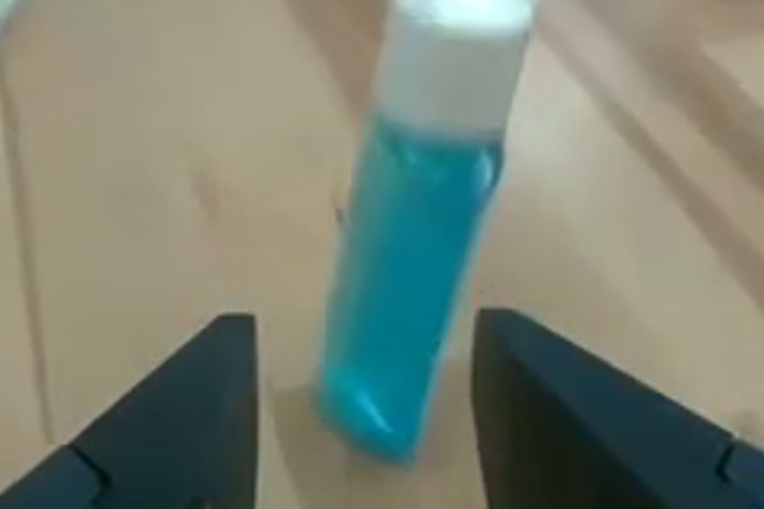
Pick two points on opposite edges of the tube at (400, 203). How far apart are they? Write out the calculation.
Actual span ≈ 2.2 cm
Opposite edges: (353, 193), (482, 221)
Span in pixels = √((482 - 353)² + (221 - 193)²) = 132 px
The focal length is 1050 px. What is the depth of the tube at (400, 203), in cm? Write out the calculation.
Depth = focal length · actual span / span in pixels = 1050 · 2.2 / 132 = 17.5 cm
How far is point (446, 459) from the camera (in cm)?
20.2
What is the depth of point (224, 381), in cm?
8.7
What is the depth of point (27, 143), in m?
0.269
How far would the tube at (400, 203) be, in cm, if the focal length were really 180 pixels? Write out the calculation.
Depth = focal length · actual span / span in pixels = 180 · 2.2 / 132 = 3.0 cm
